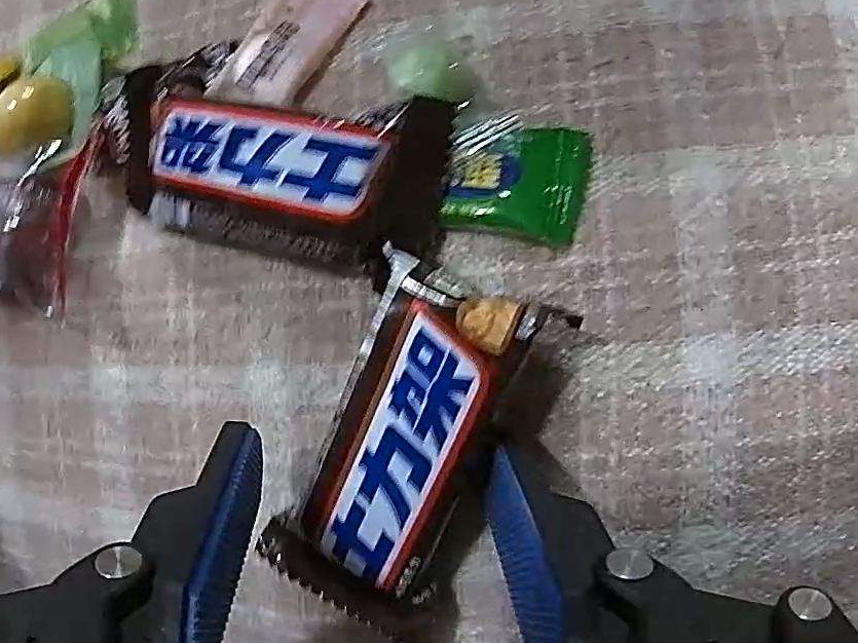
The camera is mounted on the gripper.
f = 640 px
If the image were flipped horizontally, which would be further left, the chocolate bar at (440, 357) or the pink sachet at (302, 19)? the chocolate bar
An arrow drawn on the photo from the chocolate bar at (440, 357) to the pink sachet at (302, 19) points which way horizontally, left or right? left
